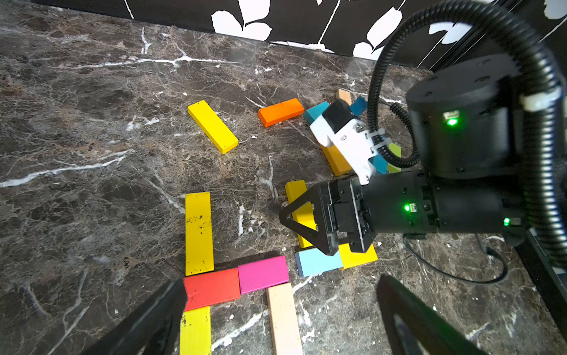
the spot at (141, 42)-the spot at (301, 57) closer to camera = spot at (141, 42)
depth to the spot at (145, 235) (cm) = 23
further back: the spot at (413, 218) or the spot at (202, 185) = spot at (202, 185)
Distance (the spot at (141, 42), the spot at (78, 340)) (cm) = 41
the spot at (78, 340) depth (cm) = 18
